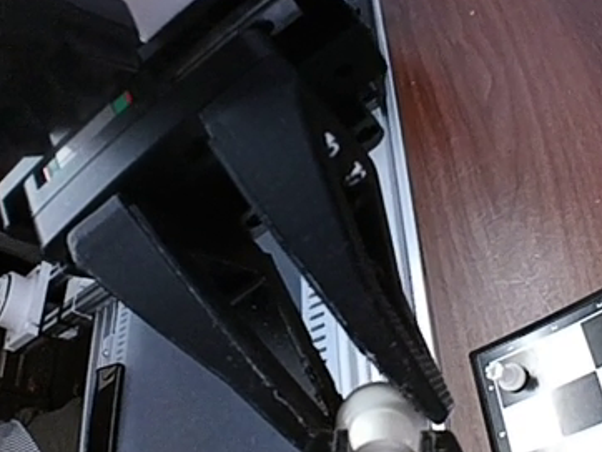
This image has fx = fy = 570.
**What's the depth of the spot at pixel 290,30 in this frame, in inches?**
About 5.0 inches

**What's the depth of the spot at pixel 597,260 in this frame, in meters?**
About 0.325 meters

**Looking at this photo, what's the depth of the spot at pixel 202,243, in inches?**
About 5.3 inches

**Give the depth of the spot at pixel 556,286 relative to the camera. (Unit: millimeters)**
About 341 millimeters

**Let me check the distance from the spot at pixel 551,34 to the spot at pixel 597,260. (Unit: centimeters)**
About 20.6 centimeters

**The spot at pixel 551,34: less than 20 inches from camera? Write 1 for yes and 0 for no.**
1

